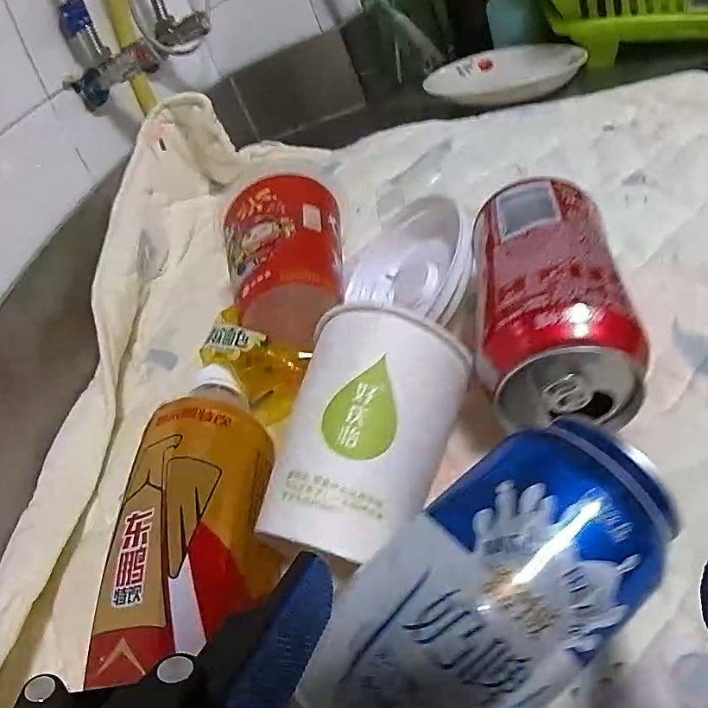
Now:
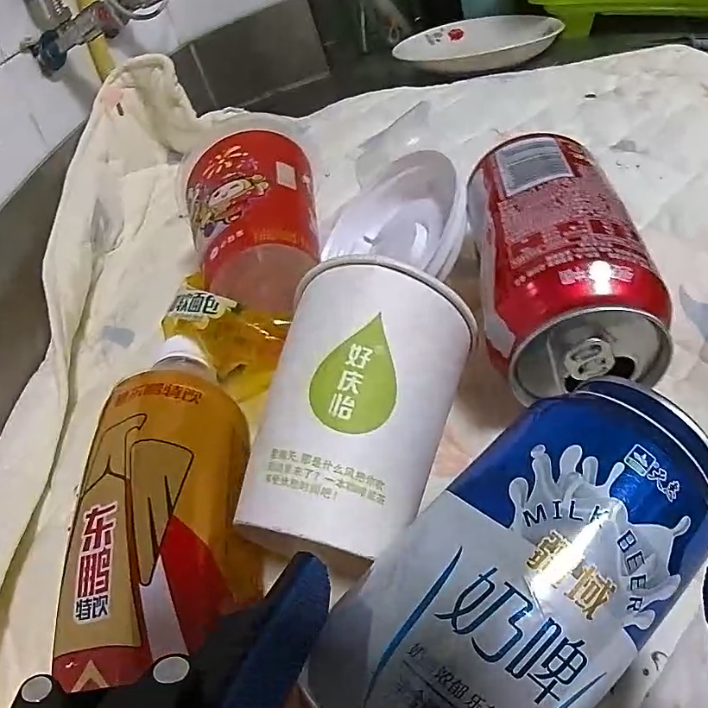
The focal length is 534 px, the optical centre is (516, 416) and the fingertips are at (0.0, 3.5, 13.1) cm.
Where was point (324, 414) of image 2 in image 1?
[333, 443]
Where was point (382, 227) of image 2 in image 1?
[401, 264]
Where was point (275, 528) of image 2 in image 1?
[288, 537]
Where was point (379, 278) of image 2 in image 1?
[384, 324]
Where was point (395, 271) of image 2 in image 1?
[398, 317]
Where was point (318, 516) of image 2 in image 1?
[325, 529]
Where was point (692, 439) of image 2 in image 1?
[646, 482]
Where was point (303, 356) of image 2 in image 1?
[318, 390]
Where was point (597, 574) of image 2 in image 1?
[544, 603]
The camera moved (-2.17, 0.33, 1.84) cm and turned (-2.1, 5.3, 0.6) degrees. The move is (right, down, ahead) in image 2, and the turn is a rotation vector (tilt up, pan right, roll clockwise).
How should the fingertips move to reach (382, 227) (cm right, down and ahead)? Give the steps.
Same point in image 1: (401, 264)
Lens distortion: too large to triangulate
Depth ≈ 25.6 cm
Right of the camera ≈ -6.9 cm
Down from the camera ≈ -9.7 cm
From the fingertips = (right, down, depth) - fingertips = (-6.9, -9.7, 25.6) - (0.0, 3.5, 13.1) = (-6.9, -13.2, 12.5) cm
Is that point where the fingertips would close? no
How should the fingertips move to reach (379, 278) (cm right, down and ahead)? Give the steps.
Same point in image 1: (384, 324)
Lens distortion: small
Without the rotation = (384, 324) rotated by (2.1, -5.3, -0.6) degrees = (328, 303)
Disparity in x = 328 - 379 = -51 px
Pixels from centre = 328 - 516 = -188 px
Depth = (focal length · move right - pixels from centre · move ahead) / disparity = (534 · (-2.17) - (-188) · 1.84) / (-51) = (-1158.78 - (-345.92)) / (-51) = -812.86 / (-51) = 15.9 cm
Right of the camera ≈ -4.3 cm
Down from the camera ≈ -4.3 cm
From the fingertips = (right, down, depth) - fingertips = (-4.3, -4.3, 15.9) - (0.0, 3.5, 13.1) = (-4.3, -7.8, 2.8) cm
Is that point where the fingertips would close? no
